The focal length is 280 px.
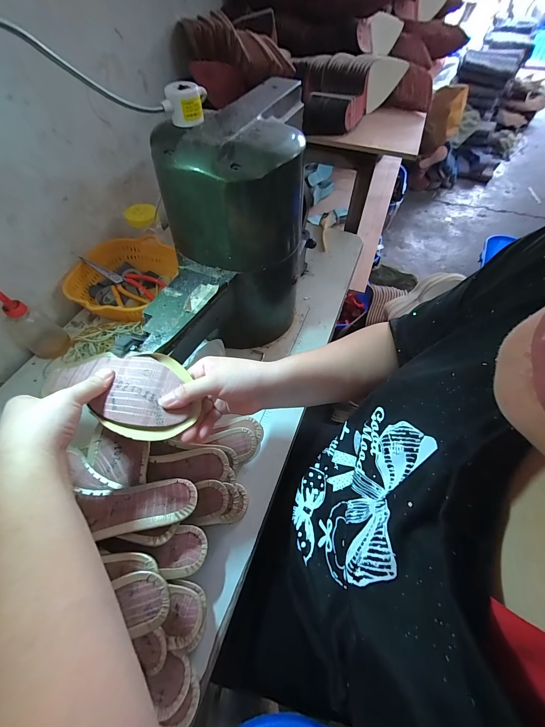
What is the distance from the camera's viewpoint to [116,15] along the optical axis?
0.514 m

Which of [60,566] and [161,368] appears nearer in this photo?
[60,566]

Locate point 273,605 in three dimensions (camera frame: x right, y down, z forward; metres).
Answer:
(0.001, 0.298, 0.347)

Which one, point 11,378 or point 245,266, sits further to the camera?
point 11,378

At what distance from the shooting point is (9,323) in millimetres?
471

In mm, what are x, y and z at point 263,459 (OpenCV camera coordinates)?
(-14, 153, 451)

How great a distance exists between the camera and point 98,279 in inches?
23.32

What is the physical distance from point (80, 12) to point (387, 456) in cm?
80.9

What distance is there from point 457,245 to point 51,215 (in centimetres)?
221.5

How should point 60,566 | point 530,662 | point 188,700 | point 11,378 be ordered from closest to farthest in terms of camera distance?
point 530,662
point 60,566
point 188,700
point 11,378

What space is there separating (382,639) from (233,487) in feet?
0.903

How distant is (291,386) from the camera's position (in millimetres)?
328

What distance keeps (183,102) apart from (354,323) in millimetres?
1098

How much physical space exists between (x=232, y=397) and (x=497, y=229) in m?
2.474

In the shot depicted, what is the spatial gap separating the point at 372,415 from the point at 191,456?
0.249 m

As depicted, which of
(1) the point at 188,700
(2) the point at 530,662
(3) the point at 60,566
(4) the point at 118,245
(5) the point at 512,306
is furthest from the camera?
(4) the point at 118,245

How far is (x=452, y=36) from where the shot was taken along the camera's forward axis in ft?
3.018

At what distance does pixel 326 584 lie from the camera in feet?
0.929

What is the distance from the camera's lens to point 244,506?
410mm

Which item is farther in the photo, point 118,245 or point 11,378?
point 118,245

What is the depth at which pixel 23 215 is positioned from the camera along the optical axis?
46.3 centimetres

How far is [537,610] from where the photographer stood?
125 millimetres

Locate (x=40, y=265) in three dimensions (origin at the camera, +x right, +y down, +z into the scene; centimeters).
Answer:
(-42.5, -17.9, 51.6)
